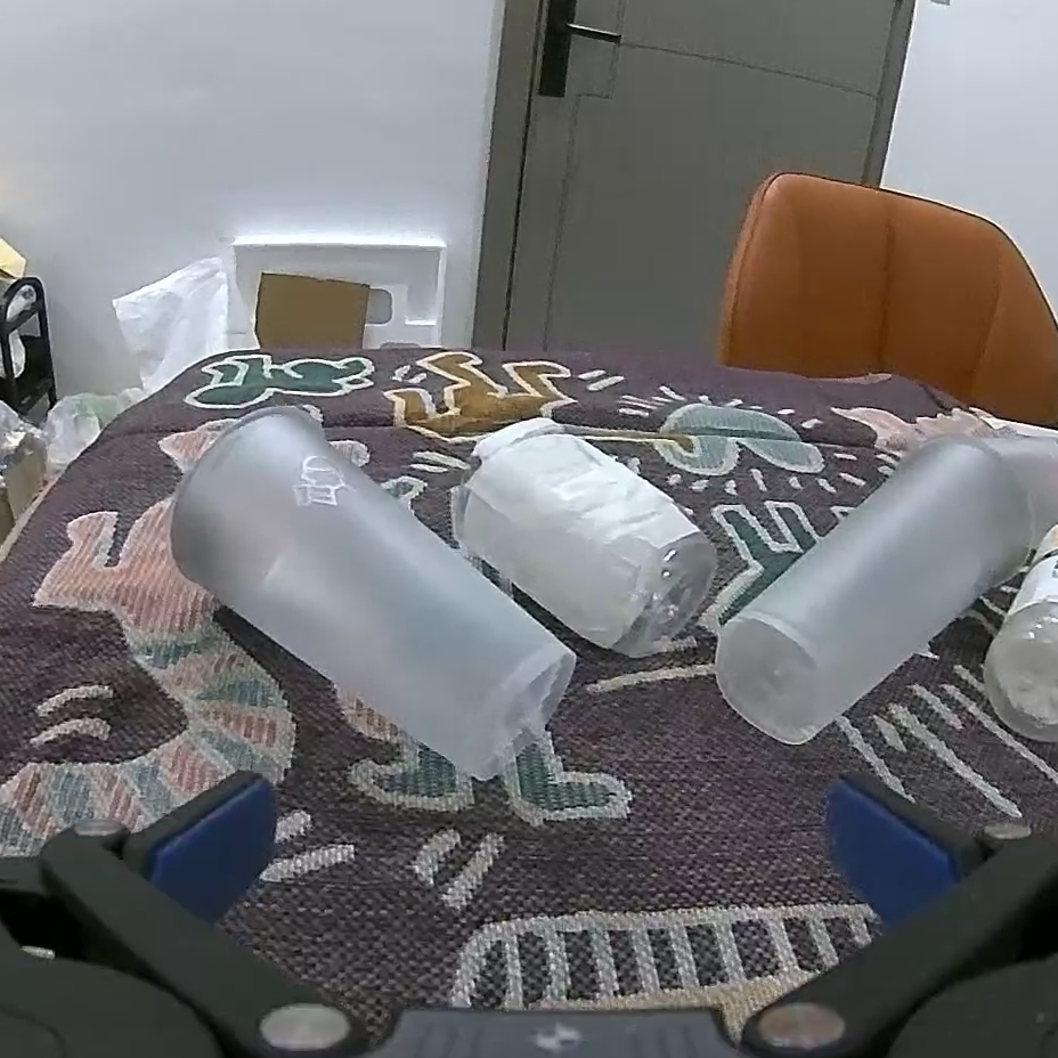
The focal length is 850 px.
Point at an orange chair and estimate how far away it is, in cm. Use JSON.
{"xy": [896, 295], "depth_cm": 90.7}
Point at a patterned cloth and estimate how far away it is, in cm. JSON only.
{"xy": [653, 840], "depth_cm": 27.7}
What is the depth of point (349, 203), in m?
1.609
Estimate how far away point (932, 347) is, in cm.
92.3
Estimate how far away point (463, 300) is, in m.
1.762
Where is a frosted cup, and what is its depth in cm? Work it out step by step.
Position in the image: (360, 603)
Edges: (305, 663), (427, 528)
Span in the image = √((427 − 305)² + (663 − 528)²) = 182 px
True span ≈ 6.6 cm
Depth = focal length × true span / span in the image = 850 × 6.6 / 182 = 30.8 cm
